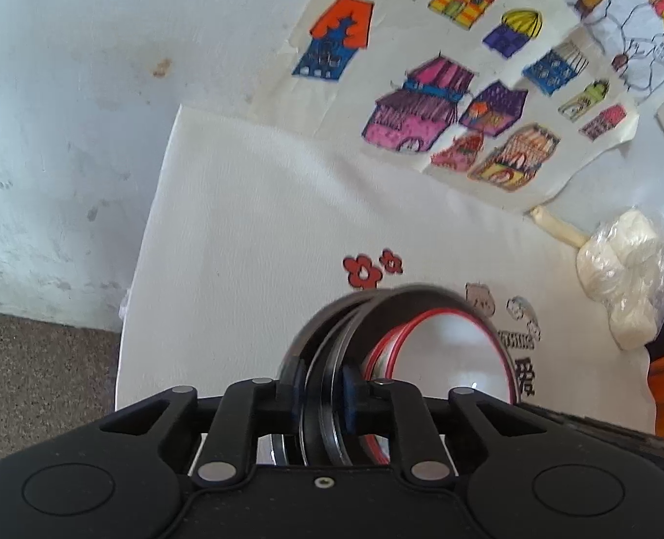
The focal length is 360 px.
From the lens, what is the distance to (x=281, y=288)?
228 millimetres

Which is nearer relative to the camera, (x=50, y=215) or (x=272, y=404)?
(x=272, y=404)

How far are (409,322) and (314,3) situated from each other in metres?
0.216

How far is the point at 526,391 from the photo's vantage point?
288mm

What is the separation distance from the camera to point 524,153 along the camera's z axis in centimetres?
35.0

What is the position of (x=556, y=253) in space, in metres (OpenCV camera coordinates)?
(0.310, -0.024, 0.436)

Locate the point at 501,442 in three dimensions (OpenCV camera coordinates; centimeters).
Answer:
(3.6, 3.6, 6.5)

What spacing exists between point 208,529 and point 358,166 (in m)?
0.306

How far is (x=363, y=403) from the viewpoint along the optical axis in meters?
0.097

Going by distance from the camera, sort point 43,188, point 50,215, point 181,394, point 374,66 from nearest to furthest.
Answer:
point 181,394
point 374,66
point 43,188
point 50,215

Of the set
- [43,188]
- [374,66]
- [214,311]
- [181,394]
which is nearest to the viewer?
[181,394]

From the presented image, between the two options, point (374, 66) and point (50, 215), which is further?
point (50, 215)

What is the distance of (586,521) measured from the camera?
3.8 cm

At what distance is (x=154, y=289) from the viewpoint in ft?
0.625

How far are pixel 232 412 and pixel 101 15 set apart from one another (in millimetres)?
276

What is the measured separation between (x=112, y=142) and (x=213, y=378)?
24.9 centimetres

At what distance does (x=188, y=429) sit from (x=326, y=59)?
0.262m

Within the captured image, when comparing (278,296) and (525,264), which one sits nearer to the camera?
(278,296)

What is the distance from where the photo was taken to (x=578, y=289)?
43.4cm

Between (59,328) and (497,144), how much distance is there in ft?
2.899

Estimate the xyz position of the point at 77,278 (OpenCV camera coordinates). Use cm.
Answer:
(-41.4, 1.3, 49.0)

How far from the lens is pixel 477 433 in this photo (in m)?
0.070

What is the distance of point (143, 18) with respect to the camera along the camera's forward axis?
0.614 feet
